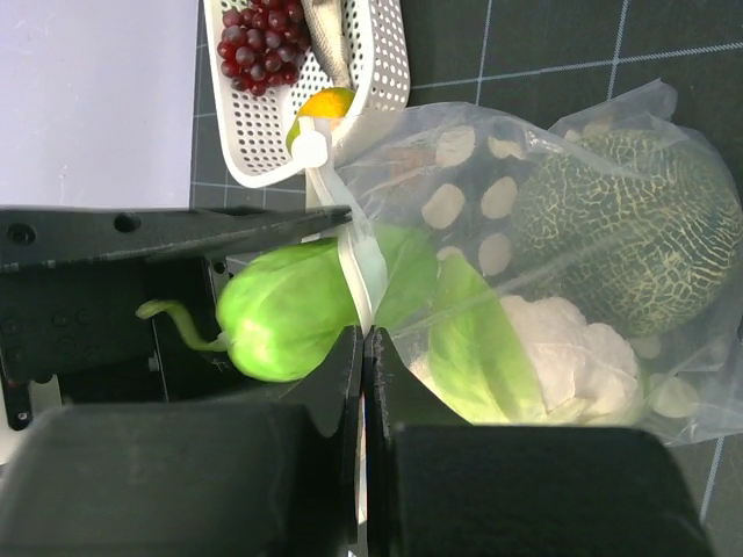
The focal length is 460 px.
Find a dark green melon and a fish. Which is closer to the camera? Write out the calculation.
Dark green melon: pixel (635, 240), depth ≈ 30.6 cm
Fish: pixel (318, 20), depth ≈ 47.1 cm
Comparison: 30.6 < 47.1
Closer to the camera: dark green melon
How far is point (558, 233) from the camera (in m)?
0.326
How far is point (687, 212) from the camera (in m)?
0.292
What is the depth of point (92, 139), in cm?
69.3
